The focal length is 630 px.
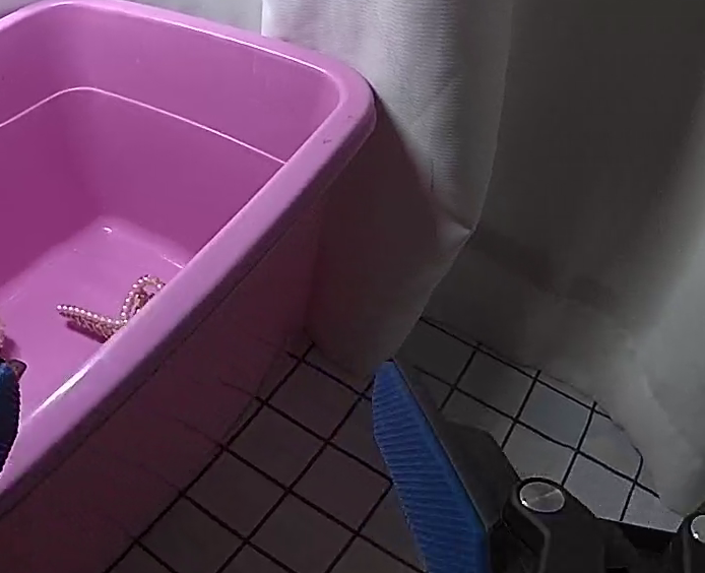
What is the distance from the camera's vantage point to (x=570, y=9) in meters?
0.27

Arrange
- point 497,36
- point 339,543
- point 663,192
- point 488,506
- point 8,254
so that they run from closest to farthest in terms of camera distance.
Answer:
point 488,506, point 497,36, point 663,192, point 339,543, point 8,254

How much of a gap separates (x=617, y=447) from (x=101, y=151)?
0.42m

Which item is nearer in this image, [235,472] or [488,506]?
[488,506]

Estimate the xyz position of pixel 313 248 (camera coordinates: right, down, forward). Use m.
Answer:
(-0.022, -0.021, 0.347)

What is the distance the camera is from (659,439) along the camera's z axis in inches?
13.69

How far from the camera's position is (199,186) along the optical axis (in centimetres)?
39.4

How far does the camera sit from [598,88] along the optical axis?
0.944 feet

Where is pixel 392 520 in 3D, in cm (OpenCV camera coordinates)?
(2.8, 13.4, 34.5)

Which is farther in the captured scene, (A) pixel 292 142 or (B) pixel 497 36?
(A) pixel 292 142

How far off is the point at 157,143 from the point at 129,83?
4.5 centimetres

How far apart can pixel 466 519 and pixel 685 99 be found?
262mm

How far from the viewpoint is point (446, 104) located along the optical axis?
26.4 cm

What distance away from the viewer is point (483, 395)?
404mm

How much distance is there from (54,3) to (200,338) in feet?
0.85

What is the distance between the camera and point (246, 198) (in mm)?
378

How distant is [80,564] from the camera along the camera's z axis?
0.874 ft

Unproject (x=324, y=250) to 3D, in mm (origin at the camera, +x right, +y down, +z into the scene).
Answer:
(-16, -21, 359)

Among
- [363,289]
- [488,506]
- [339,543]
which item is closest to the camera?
[488,506]

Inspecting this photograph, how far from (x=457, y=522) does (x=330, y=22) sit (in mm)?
253

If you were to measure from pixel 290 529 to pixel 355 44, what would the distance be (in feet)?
0.85

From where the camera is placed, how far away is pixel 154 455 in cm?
27.2
